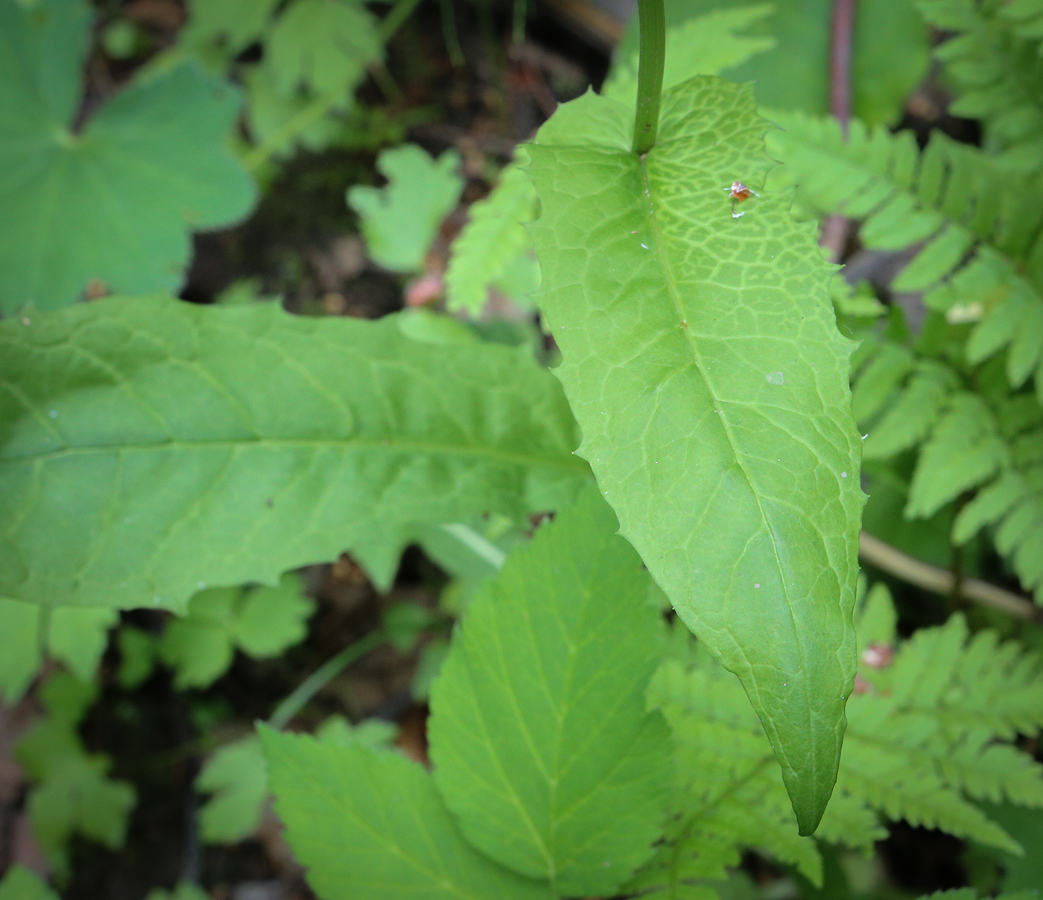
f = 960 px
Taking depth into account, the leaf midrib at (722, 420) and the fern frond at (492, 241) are three inches apart.
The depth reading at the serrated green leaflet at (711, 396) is five inches.
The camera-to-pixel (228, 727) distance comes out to eleven inches.
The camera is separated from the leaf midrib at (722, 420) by five inches.
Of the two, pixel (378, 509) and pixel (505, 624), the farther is pixel (378, 509).
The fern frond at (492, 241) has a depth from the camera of seven inches.
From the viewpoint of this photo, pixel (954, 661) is seven inches away.
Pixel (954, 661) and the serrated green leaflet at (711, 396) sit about three inches from each other.
